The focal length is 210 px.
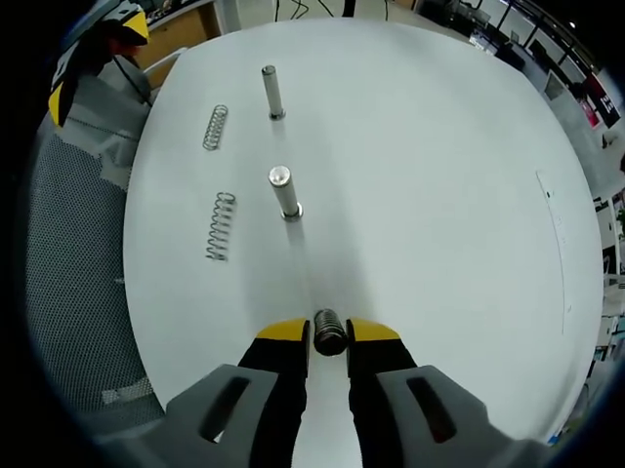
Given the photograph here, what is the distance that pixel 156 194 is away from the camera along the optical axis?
0.155 m

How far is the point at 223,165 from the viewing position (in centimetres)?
16.2

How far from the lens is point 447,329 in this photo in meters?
0.132

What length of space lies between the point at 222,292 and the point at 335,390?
11.2 cm

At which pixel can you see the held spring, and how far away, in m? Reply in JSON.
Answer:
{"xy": [329, 332], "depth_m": 0.095}

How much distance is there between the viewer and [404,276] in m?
0.142

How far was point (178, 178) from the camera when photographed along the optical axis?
0.159 meters

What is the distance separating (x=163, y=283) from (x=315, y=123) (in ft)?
0.652

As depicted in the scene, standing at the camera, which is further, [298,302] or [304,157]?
[304,157]

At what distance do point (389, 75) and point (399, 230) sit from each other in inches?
8.37

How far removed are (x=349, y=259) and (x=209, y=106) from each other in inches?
8.92

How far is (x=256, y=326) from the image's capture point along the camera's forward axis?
0.131 metres

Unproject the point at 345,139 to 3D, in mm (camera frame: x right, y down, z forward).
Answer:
(21, -81, 171)

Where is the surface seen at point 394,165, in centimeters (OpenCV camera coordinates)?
(6.3, -5.7, 16.6)

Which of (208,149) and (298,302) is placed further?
(208,149)

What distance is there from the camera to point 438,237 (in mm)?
151

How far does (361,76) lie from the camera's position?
199 millimetres

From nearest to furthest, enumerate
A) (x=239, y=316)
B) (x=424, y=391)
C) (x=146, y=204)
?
(x=424, y=391)
(x=239, y=316)
(x=146, y=204)
